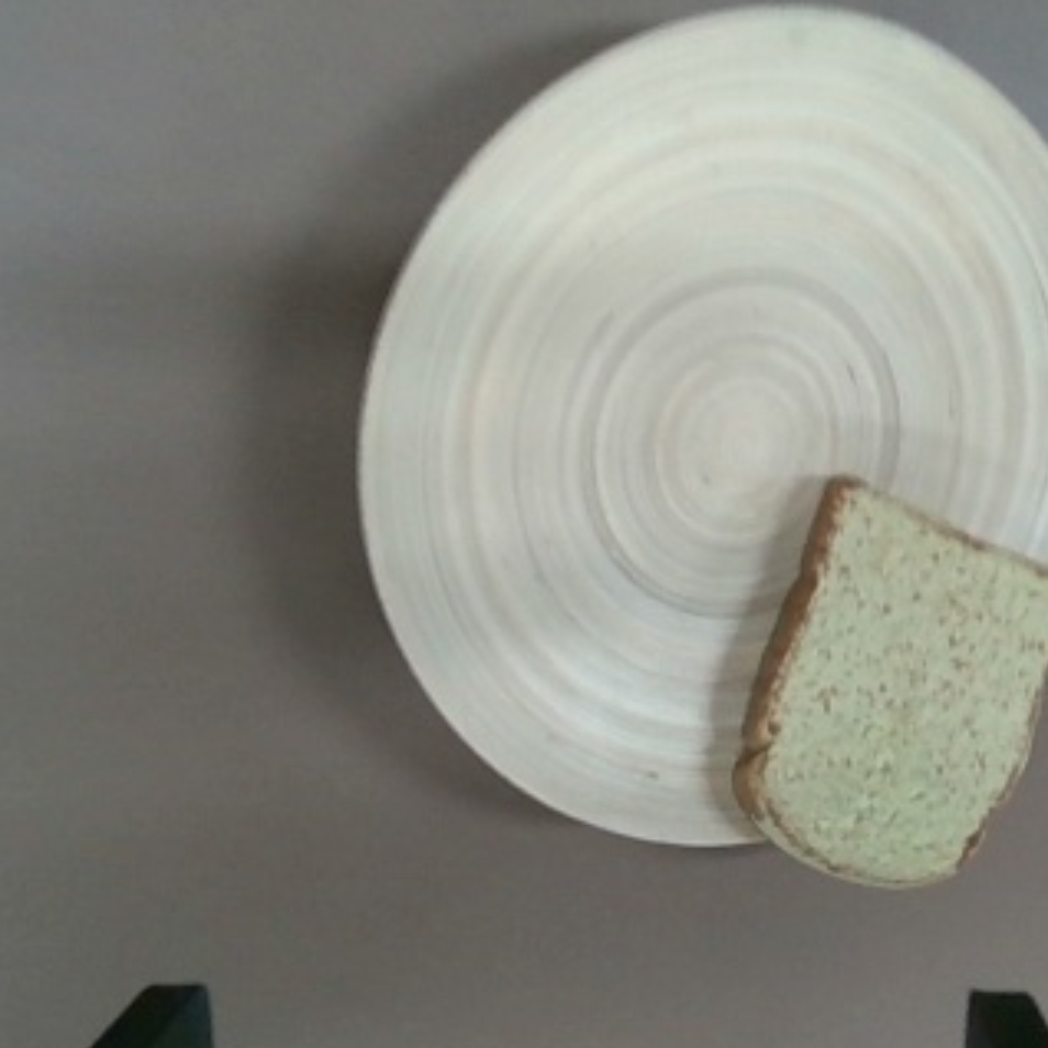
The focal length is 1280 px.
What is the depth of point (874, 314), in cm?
48.6
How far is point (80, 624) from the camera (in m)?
0.406
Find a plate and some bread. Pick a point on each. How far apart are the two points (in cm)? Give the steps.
Plate: pixel (772, 255), depth ≈ 46.2 cm
Bread: pixel (917, 644), depth ≈ 49.6 cm
Gap in the image plane ≈ 15.4 cm
Depth gap = 49.6 - 46.2 = 3.4 cm
Distance = √(gap in the image plane² + depth gap²) = √(15.4² + 3.4²) = 15.8 cm
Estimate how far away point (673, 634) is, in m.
0.487
